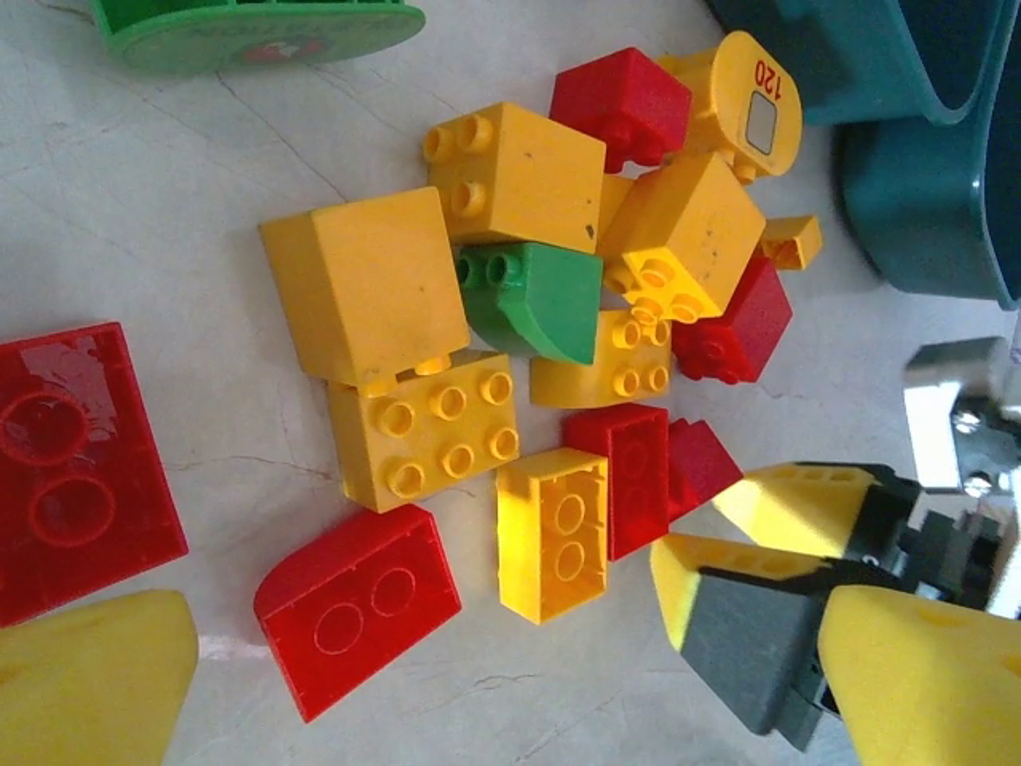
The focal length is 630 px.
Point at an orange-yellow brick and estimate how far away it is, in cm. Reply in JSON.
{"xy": [441, 430], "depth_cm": 16.5}
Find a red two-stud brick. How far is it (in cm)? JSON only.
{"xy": [622, 99], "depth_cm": 18.0}
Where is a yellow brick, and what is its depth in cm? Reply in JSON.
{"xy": [551, 493], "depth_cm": 19.1}
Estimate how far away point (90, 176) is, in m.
0.13
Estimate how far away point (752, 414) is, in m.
0.31
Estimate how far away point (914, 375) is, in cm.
18.0
